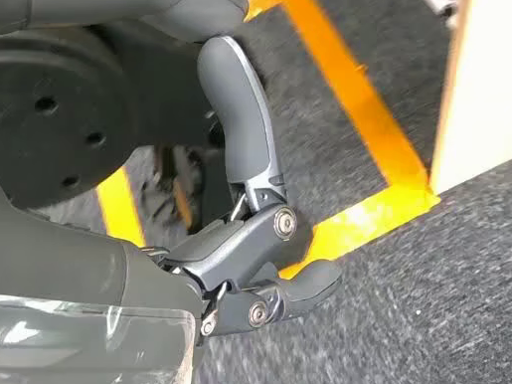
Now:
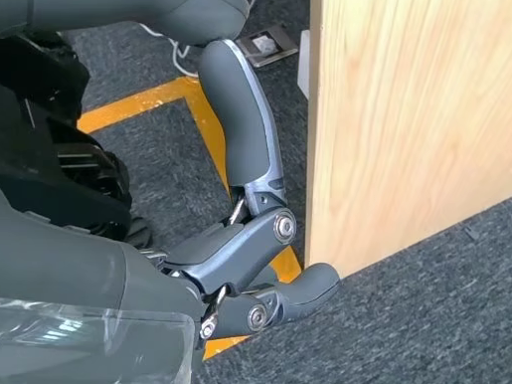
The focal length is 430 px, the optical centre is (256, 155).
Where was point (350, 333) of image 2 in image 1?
[483, 233]
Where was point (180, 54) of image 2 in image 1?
out of view
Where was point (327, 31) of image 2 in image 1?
out of view
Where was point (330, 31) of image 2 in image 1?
out of view
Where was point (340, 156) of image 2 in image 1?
[499, 17]
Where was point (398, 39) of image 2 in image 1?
out of view
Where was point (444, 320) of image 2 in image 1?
out of view
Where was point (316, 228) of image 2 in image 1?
[456, 114]
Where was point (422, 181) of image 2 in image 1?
out of view
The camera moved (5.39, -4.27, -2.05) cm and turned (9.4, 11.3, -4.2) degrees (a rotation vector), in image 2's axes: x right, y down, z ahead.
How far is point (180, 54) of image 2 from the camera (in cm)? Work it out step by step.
In image 1: out of view, so can't triangulate
Estimated depth ≈ 116.7 cm
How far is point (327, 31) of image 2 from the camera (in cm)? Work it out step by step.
In image 1: out of view, so can't triangulate
Estimated depth ≈ 29.7 cm
